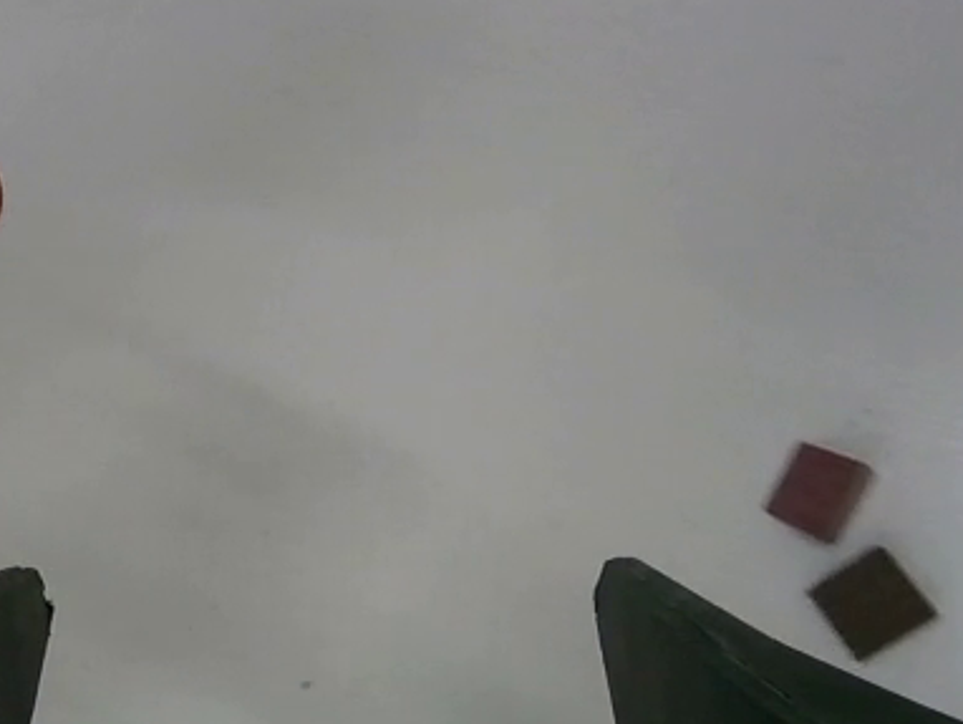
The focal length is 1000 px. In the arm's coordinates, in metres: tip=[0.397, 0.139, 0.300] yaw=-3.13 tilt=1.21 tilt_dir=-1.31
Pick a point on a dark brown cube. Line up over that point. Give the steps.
Dark brown cube: at (873, 606)
Going straight down, the gripper lands at: (746, 665)
Gap right in the image: about 0.047 m
Gap up in the image: about 0.017 m
Image right, in the arm's axes = (cos(yaw), sin(yaw)) = (cos(-3.13), sin(-3.13)) = (-1.000, -0.012)
Image up, in the arm's axes = (-sin(yaw), cos(yaw)) = (0.012, -1.000)
Move = gap right * image right + gap up * image up = 0.047 * (-1.000, -0.012) + 0.017 * (0.012, -1.000) = (-0.047, -0.018) m
Target = tip + move = (0.397, 0.139) + (-0.047, -0.018) = (0.350, 0.121) m
Distance to move = sqrt((-0.047)^2 + (-0.018)^2) = 0.050 m
Lined up to begin with (within 0.02 m)? 0.050 >= 0.02, so no
